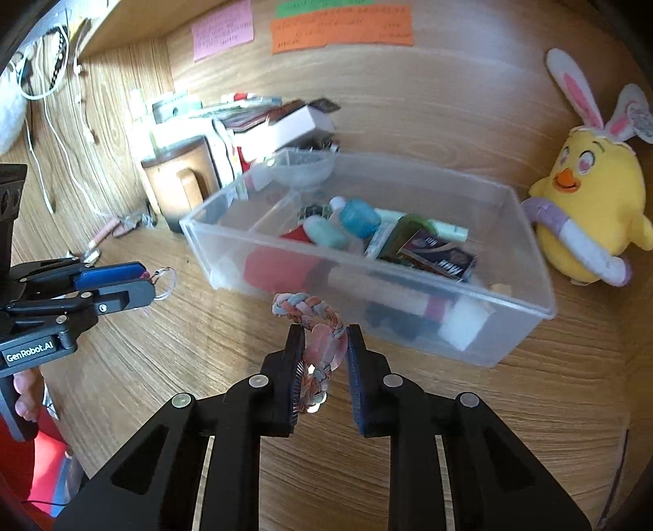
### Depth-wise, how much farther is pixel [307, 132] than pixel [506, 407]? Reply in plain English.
Approximately 16.6cm.

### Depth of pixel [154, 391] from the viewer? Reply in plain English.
It's roughly 14.9cm from the lens.

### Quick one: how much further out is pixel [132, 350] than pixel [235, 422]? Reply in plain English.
It's 11.9cm deeper.

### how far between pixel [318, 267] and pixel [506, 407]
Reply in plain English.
Roughly 16.3cm in a straight line.

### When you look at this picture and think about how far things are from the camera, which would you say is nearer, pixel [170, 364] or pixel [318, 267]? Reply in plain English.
Pixel [318, 267] is closer.

